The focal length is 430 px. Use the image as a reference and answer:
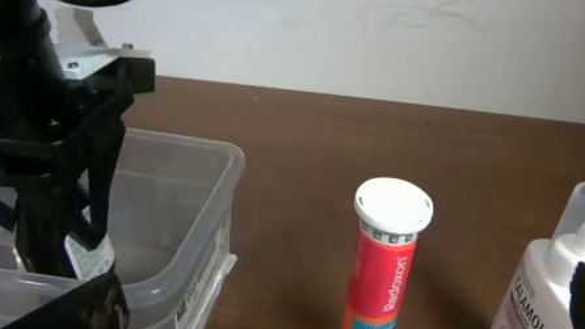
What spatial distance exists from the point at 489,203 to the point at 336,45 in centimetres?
29.9

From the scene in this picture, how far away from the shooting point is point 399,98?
0.61m

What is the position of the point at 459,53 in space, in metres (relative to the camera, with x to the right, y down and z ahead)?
(0.231, -0.153, 0.560)

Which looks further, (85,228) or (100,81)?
(85,228)

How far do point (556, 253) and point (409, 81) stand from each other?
42.9cm

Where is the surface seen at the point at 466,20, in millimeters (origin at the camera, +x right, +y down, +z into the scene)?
(231, -191, 536)

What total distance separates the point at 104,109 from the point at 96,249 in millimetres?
104

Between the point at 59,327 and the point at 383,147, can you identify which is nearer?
the point at 59,327

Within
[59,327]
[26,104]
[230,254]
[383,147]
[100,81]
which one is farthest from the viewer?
[383,147]

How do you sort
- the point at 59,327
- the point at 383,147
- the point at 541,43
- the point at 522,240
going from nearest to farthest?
1. the point at 59,327
2. the point at 522,240
3. the point at 383,147
4. the point at 541,43

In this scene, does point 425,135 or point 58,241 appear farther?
point 425,135

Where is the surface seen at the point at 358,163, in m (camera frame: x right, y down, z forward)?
(0.074, -0.002, 0.468)

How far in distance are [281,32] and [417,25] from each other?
18.7cm

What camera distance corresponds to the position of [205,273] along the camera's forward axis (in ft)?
0.83

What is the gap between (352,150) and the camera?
1.614 ft

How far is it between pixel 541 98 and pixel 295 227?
0.43 meters

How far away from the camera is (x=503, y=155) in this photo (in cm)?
49.8

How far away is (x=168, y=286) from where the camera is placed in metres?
0.20

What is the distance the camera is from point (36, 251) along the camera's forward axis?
0.826ft

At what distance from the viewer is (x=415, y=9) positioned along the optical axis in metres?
0.54

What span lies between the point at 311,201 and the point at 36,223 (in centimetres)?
22.9

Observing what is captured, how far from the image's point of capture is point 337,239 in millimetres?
364

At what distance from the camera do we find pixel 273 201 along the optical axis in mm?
405
